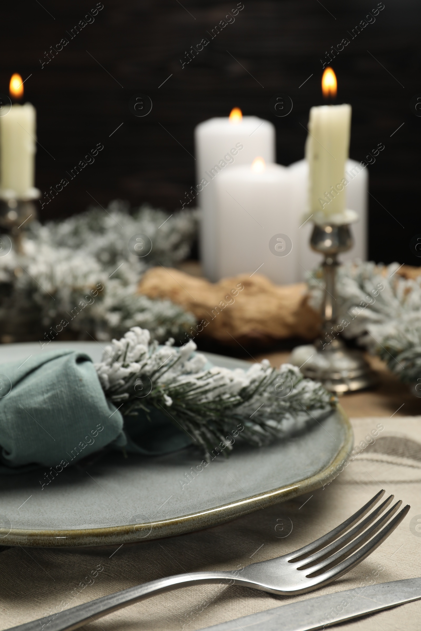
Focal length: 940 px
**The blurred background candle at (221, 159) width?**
It's about 2.5 inches across.

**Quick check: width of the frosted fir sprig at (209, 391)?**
The frosted fir sprig at (209, 391): about 1.6 inches.

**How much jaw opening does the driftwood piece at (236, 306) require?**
Maybe 1.9 inches.

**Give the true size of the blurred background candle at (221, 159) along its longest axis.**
I make the blurred background candle at (221, 159) about 5.4 inches.

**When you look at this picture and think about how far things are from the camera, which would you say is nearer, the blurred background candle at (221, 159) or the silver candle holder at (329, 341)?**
It looks like the silver candle holder is nearer.

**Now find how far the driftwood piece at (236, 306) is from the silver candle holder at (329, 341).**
3.0 inches

